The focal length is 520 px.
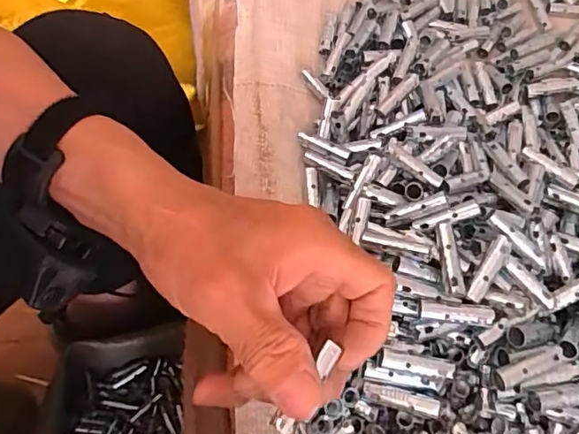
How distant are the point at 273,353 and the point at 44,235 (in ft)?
0.480

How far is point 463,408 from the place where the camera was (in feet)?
1.006

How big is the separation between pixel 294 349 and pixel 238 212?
0.204ft

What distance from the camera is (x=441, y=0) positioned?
0.423 meters

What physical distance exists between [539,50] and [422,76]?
0.124 meters

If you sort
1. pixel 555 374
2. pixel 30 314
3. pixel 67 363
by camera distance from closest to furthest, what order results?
pixel 555 374
pixel 67 363
pixel 30 314

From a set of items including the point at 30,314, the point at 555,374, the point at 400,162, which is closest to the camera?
the point at 555,374

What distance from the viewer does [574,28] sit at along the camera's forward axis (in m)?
0.435

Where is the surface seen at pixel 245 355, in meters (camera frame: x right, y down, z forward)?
(-0.017, 0.054, 0.222)

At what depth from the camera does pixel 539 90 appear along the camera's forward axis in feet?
1.294

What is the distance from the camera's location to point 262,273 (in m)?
0.228

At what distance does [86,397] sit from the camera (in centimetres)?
65.0

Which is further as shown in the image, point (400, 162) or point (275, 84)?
point (275, 84)

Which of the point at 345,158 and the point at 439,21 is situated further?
the point at 439,21

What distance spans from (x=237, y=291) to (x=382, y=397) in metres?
0.125

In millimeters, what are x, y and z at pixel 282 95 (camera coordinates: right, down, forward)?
(-4, -91, 373)

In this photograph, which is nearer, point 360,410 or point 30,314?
point 360,410

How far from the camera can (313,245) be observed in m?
0.233

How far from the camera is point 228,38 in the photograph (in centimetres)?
40.5

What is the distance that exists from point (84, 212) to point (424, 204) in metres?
0.191

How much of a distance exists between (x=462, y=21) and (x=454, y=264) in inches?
9.75

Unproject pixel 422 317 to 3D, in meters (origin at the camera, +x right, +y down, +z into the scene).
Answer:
(0.075, 0.054, 0.294)

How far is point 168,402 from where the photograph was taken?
26.09 inches
